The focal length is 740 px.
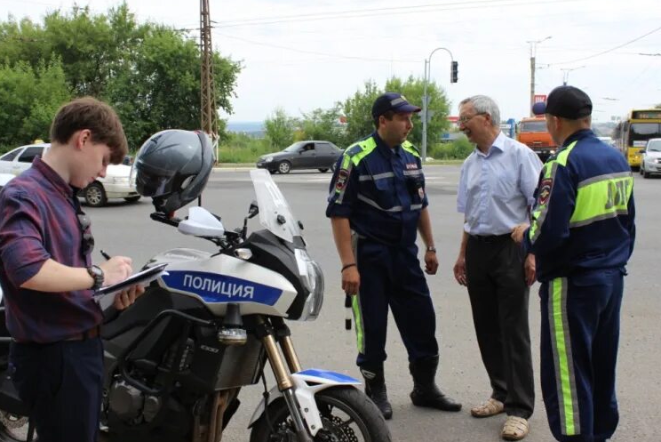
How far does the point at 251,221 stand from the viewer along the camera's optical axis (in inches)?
456

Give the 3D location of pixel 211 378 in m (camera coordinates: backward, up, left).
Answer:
(-2.94, -0.63, 0.48)

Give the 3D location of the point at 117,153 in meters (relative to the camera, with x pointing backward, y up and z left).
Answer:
(-2.47, 0.23, 0.72)

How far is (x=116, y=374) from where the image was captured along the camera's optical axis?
3106 mm

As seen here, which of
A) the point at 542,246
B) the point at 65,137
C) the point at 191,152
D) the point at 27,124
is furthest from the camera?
the point at 27,124

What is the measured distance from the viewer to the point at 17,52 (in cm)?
5121

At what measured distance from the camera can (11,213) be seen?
2207mm

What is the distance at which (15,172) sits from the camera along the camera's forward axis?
58.0ft

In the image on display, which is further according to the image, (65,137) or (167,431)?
(167,431)

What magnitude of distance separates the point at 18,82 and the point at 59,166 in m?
41.5

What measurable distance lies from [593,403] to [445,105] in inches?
2430

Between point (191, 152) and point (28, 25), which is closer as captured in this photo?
point (191, 152)

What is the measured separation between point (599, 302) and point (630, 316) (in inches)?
135

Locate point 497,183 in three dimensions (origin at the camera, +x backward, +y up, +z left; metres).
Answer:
(-4.21, 0.21, -0.95)

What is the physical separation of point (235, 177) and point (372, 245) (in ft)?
73.7

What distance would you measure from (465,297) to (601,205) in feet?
12.8

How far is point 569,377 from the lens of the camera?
3343mm

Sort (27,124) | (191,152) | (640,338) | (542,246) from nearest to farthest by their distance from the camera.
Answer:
(191,152), (542,246), (640,338), (27,124)

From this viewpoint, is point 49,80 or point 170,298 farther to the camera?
point 49,80

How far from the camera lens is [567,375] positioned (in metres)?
3.35

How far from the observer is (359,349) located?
171 inches

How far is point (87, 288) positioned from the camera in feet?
7.40

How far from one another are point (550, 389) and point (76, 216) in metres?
2.24
